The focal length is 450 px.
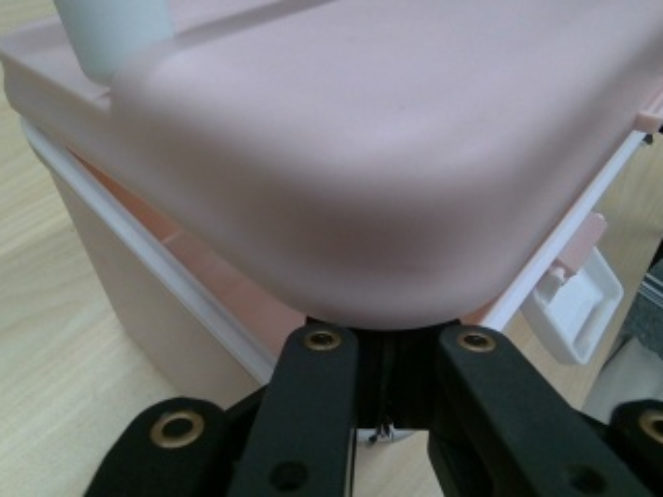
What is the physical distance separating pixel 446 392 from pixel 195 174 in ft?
0.19

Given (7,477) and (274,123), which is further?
(7,477)

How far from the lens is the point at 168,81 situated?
8.1cm

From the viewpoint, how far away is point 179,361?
17.6 cm

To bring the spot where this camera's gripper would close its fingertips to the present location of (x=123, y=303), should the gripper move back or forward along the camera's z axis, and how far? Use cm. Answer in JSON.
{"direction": "forward", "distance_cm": 7.5}

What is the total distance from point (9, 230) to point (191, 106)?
24.5 cm

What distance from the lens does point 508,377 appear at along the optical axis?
6.4 cm

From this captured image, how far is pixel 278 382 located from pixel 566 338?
0.12 m

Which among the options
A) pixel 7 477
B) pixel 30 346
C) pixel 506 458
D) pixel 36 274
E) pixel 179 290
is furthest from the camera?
pixel 36 274

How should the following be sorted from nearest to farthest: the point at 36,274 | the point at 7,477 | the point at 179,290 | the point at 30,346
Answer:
the point at 179,290 < the point at 7,477 < the point at 30,346 < the point at 36,274

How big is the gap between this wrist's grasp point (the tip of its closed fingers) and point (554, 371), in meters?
0.20

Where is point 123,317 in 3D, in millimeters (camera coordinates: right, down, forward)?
(-97, 32, 210)

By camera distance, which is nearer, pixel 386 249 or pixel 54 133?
pixel 386 249

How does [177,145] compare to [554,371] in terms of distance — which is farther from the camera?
[554,371]

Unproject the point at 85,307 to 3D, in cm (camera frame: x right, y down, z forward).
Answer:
(-13.1, 3.1, 23.9)

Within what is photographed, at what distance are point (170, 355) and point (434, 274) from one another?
137 millimetres

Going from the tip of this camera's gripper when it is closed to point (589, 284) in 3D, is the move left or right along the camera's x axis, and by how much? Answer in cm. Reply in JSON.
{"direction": "right", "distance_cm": 8.6}

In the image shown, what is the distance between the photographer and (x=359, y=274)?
0.08 metres

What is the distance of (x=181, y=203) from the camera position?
8.9 cm

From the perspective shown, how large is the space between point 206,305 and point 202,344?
0.03 metres

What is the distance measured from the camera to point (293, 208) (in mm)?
73

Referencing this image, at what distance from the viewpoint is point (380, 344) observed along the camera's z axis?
3.25 inches

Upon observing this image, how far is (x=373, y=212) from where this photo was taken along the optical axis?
69 millimetres

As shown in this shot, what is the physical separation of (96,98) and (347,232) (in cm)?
6.1

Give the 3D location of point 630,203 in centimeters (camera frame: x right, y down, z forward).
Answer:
(25.1, -3.7, 37.4)

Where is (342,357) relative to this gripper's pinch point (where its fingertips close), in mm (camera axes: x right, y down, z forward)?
(-8, 9, -44)

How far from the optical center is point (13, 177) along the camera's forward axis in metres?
0.28
